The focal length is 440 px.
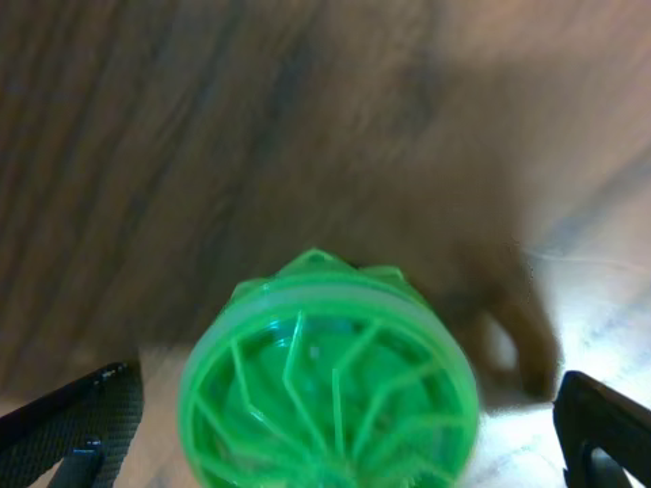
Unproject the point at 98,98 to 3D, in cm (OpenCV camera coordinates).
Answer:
(-4.4, -2.8, 8.6)

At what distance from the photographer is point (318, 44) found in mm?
82

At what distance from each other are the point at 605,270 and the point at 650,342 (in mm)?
22

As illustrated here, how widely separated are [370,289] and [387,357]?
1.2 centimetres

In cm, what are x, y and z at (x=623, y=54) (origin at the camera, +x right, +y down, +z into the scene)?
(5.7, -3.6, 8.1)

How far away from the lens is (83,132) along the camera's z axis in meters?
0.087

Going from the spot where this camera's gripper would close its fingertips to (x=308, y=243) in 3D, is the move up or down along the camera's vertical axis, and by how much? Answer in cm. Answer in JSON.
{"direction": "up", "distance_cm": 3.5}

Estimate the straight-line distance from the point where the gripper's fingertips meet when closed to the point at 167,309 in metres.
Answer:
0.043

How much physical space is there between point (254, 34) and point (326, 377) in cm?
6.3

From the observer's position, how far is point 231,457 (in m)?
0.078

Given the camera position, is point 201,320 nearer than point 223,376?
No

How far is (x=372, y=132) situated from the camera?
0.282 feet

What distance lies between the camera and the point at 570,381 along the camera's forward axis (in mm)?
88

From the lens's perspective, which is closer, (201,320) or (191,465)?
(191,465)

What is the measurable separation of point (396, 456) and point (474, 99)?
0.221ft

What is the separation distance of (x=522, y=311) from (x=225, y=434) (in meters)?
0.066

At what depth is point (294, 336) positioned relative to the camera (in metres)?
0.071

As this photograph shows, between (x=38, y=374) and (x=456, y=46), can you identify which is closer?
(x=456, y=46)

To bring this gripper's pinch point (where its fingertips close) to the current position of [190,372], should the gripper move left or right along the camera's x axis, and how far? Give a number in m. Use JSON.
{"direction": "left", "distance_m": 0.026}

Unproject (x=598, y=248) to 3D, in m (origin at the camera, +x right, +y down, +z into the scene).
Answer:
(0.058, 0.001, 0.091)

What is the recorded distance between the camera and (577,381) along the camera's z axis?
0.085 m

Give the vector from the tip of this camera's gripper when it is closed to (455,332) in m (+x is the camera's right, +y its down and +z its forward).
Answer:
(0.026, -0.015, 0.002)

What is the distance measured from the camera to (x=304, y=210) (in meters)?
0.091

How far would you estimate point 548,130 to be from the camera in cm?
8.5
